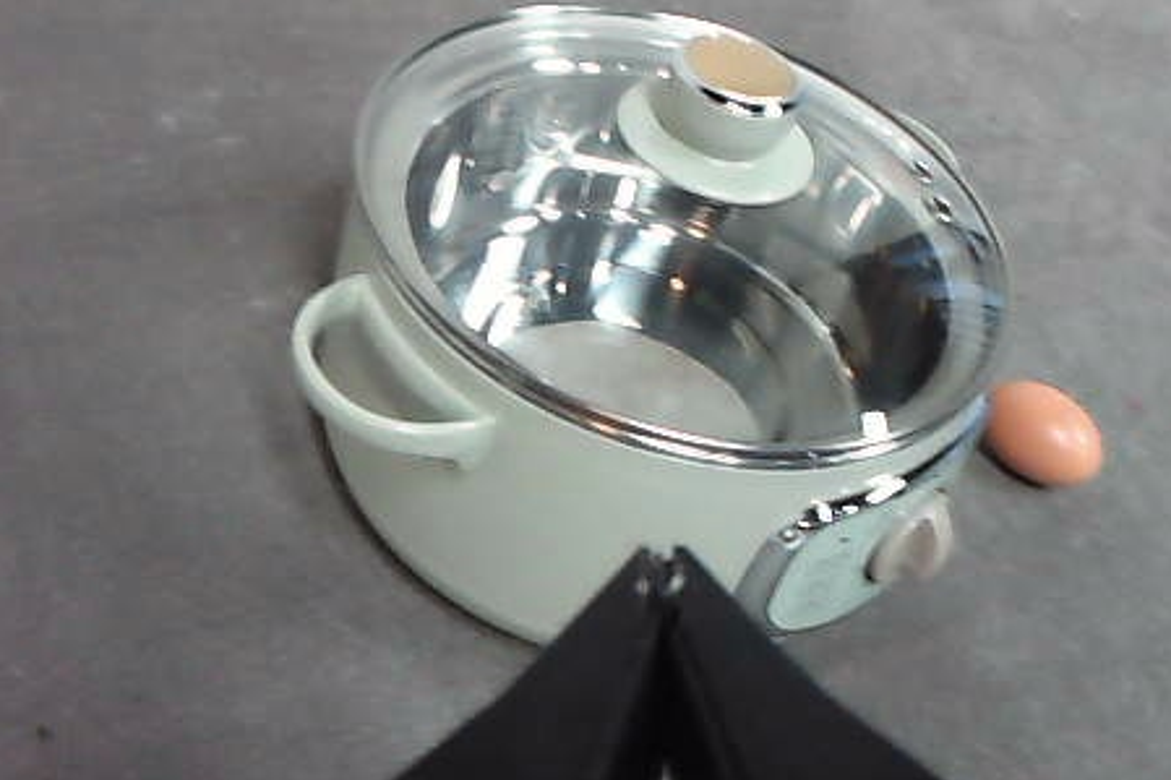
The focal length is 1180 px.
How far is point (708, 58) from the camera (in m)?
0.38
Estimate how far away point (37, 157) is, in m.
0.54
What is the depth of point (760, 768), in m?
0.08
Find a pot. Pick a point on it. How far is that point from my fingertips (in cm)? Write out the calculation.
Where the fingertips would meet: pixel (659, 587), depth ≈ 13.3 cm
Pot: pixel (588, 481), depth ≈ 34.9 cm
Ahead = object depth - fingertip depth = 34.9 - 13.3 = 21.6 cm
Right of the fingertips ≈ -2.1 cm
Down from the fingertips ≈ 1.2 cm
Straight-line distance = √(ahead² + right² + down²) = √(21.6² + (-2.1)² + 1.2²) = 21.7 cm
